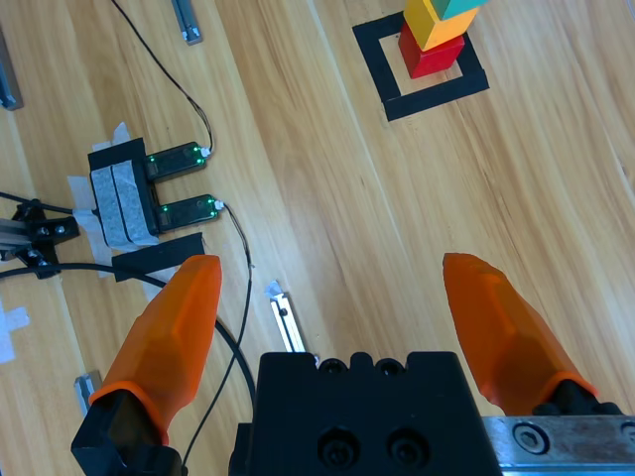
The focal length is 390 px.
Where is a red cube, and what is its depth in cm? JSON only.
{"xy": [422, 63], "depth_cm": 34.2}
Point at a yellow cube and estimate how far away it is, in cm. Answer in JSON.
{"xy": [431, 30], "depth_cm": 29.8}
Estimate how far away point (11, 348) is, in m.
0.360
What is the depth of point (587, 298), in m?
0.349
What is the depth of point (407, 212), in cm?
36.1
